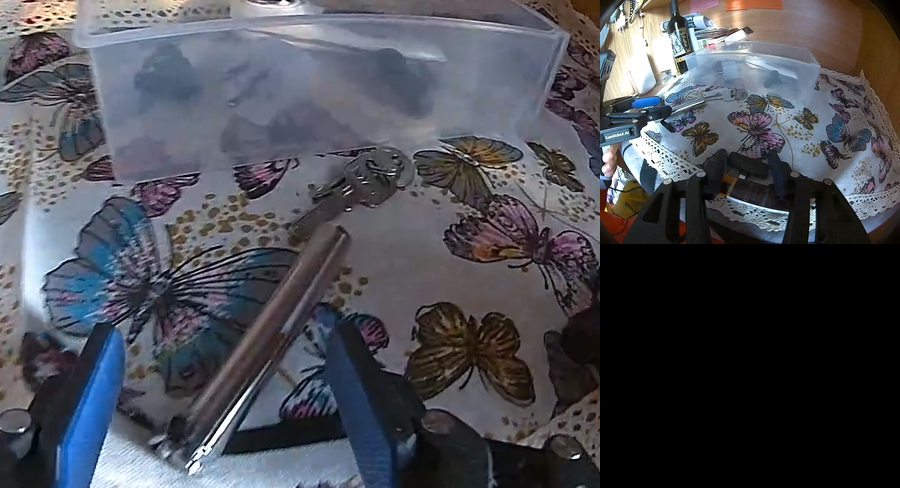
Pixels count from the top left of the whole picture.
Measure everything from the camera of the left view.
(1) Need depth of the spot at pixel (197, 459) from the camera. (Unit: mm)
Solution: About 116 millimeters from the camera.
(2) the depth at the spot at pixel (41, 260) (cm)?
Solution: Roughly 15.4 centimeters.
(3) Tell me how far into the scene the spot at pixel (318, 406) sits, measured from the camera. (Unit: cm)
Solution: Depth: 13.7 centimeters.
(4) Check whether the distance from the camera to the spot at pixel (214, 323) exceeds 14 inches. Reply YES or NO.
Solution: NO
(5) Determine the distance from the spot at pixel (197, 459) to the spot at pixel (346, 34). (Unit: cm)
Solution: It comes to 16.0 centimeters.
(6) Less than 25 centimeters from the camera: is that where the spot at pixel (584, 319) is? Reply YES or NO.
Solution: YES
